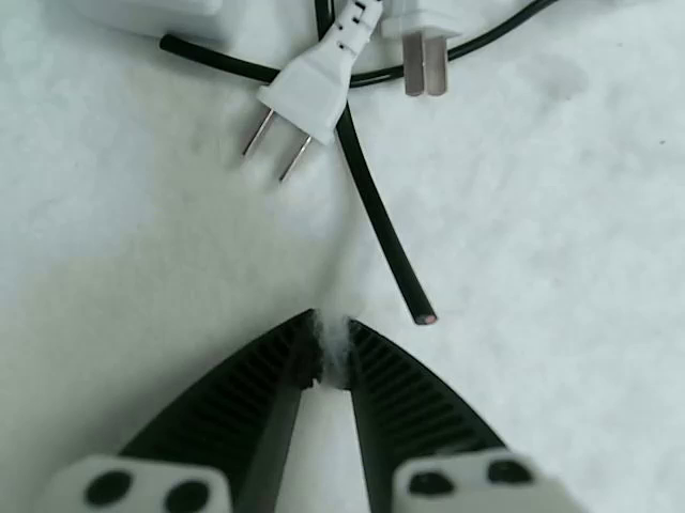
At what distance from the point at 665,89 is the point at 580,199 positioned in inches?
1.64

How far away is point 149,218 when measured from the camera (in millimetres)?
136

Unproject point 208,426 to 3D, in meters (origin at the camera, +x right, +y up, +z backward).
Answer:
(-0.027, -0.031, -0.089)

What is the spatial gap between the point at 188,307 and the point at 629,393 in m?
0.124

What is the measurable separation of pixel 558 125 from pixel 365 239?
65 mm

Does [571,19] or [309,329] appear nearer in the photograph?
[309,329]

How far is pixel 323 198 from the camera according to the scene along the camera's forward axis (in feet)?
0.448

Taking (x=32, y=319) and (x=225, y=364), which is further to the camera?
(x=32, y=319)

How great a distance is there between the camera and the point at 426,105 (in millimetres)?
139

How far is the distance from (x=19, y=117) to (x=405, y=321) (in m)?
0.124

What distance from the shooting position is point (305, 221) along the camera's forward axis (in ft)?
0.446

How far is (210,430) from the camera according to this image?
0.089 meters

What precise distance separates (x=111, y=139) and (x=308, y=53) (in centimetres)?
6.1

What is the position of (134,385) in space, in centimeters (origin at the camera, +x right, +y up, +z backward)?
(-5.9, -3.5, -13.2)

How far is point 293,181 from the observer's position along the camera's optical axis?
13.7 centimetres

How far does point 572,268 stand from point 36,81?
0.161 m

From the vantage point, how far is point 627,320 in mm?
135

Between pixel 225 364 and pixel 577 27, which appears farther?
pixel 577 27

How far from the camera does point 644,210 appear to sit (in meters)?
0.137

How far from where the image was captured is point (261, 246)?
135 millimetres

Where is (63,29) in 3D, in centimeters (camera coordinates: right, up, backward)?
(-8.4, 6.6, -14.0)
